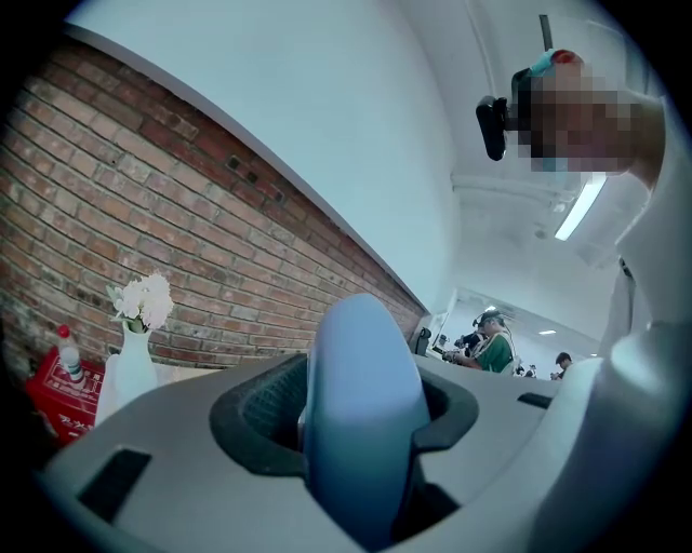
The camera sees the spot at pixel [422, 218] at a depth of 51 in.
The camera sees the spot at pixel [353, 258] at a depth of 40 in.
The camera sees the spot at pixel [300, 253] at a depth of 29 in.
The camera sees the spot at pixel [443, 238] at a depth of 80 in.
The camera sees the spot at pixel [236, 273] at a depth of 22 in.
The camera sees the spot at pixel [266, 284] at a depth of 26 in.
